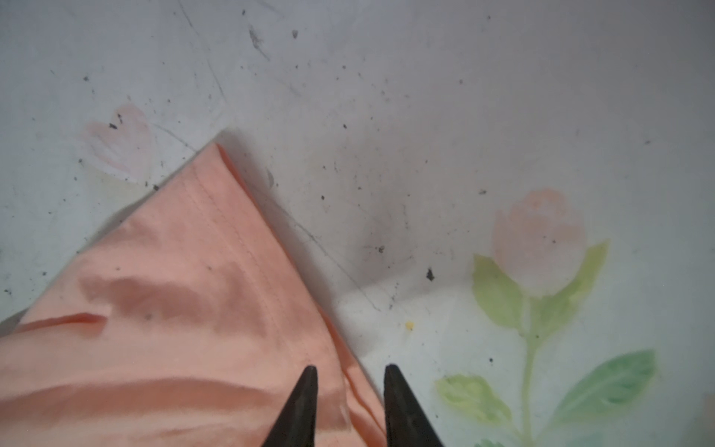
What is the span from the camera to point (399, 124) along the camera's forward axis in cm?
10.8

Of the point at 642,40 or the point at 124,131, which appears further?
the point at 124,131

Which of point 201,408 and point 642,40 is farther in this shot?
point 201,408

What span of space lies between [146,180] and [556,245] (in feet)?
0.637

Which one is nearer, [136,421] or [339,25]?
[339,25]

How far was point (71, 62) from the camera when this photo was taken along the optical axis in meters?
0.113

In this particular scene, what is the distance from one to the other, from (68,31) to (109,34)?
0.061 feet

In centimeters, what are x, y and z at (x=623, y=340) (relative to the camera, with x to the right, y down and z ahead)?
(13.0, 4.7, 11.9)

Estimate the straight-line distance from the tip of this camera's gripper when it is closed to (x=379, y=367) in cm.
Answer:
4.2

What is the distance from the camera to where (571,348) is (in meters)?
0.121

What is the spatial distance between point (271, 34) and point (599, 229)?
0.162 m

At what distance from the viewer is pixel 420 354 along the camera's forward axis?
0.127 meters

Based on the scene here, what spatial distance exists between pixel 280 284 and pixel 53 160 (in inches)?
4.97

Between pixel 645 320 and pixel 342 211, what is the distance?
0.149 meters

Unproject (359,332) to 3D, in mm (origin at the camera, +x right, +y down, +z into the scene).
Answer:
(4, 47, 128)

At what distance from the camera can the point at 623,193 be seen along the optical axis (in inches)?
4.20

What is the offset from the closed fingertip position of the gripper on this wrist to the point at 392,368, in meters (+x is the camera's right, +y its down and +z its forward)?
(0.016, -0.006, -0.004)

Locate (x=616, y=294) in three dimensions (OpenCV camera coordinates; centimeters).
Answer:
(12.2, 2.5, 11.5)

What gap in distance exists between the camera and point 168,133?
116 millimetres

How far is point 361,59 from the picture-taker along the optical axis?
10.5 centimetres

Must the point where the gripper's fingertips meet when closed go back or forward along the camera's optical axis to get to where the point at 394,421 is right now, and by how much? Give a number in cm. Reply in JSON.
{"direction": "back", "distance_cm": 2.3}

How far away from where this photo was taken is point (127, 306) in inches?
4.28

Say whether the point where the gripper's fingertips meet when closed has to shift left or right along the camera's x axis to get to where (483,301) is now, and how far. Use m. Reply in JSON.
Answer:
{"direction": "right", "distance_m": 0.065}

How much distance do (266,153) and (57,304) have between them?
0.112 meters

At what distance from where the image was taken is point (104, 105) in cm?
11.6
